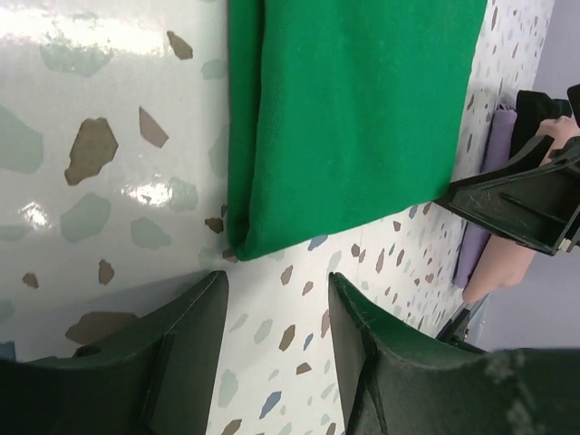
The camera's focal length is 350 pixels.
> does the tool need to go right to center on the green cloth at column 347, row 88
yes
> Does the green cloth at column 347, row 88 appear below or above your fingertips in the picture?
above
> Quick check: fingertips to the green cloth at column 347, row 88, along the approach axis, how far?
0.071 metres
